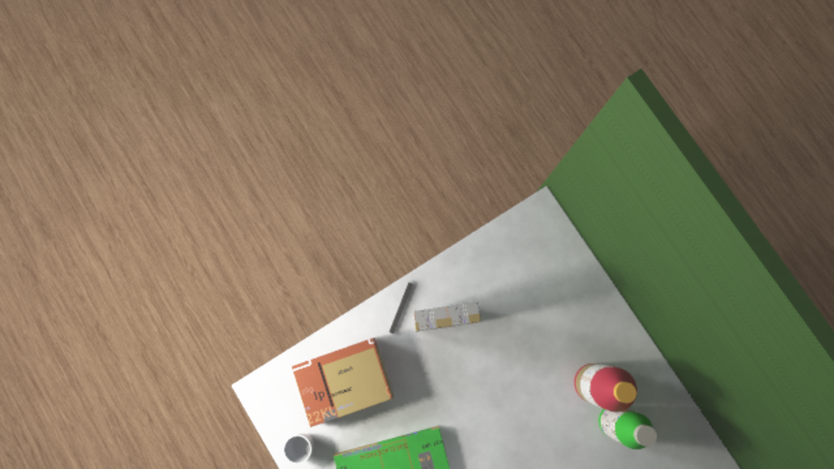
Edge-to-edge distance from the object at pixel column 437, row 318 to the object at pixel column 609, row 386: 20 centimetres
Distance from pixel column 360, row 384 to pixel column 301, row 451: 17 centimetres
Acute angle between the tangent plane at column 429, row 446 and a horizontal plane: 0°
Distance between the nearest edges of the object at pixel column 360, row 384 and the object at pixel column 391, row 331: 3 centimetres
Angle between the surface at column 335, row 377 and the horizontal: 0°
